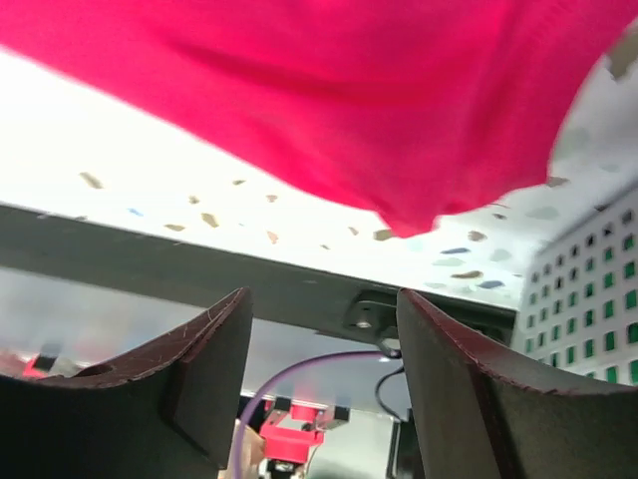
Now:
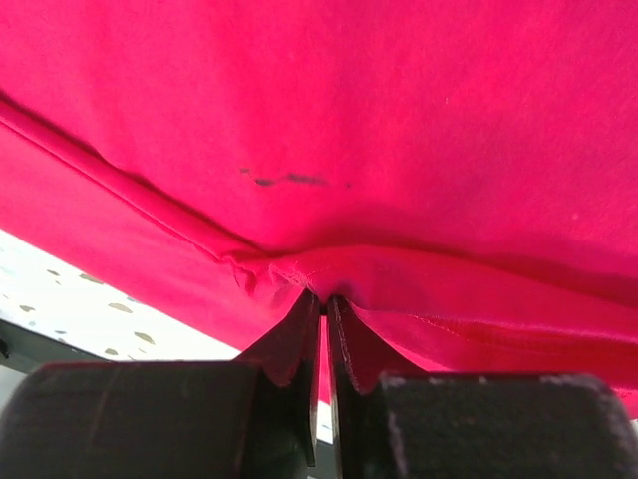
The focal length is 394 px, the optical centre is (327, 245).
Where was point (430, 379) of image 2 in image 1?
on the gripper
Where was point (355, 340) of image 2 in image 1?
on the gripper
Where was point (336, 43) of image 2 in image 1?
out of view
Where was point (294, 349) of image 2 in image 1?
on the gripper
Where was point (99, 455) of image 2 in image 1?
on the gripper
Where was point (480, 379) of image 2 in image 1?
on the gripper
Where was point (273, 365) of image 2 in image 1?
on the gripper
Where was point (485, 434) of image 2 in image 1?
on the gripper
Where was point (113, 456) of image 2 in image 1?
on the gripper
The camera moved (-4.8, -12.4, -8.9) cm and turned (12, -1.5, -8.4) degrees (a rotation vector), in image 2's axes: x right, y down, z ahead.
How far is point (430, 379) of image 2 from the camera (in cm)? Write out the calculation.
Match in image 1: it moves with the camera, so can't triangulate
Depth by eye ≈ 3.3 cm
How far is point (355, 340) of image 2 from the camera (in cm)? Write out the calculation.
Match in image 1: it moves with the camera, so can't triangulate
Depth by eye ≈ 9.0 cm
